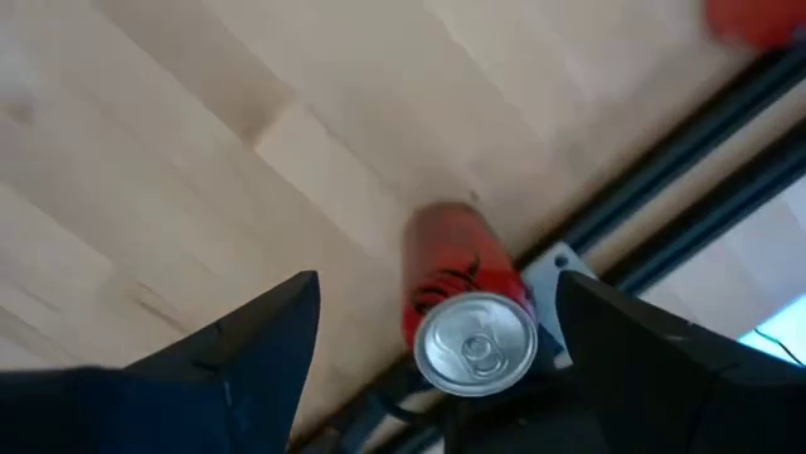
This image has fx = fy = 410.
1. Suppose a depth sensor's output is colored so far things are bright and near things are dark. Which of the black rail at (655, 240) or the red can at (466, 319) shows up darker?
the red can
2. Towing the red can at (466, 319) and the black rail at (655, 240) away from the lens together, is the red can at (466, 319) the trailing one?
yes
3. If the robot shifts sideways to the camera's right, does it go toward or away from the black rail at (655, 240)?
toward
